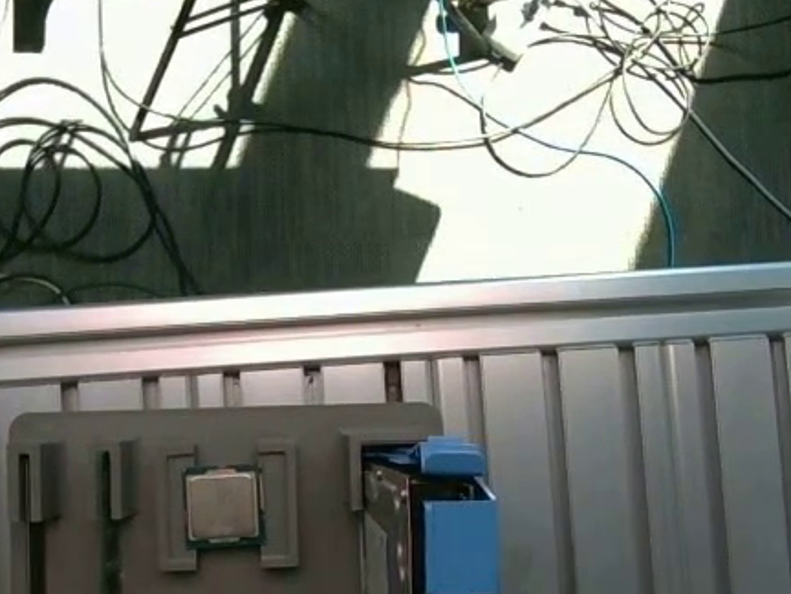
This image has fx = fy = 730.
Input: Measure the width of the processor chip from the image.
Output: 3.4 cm.
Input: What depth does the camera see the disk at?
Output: 22.9 cm.
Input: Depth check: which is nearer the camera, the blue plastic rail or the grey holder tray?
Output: The blue plastic rail.
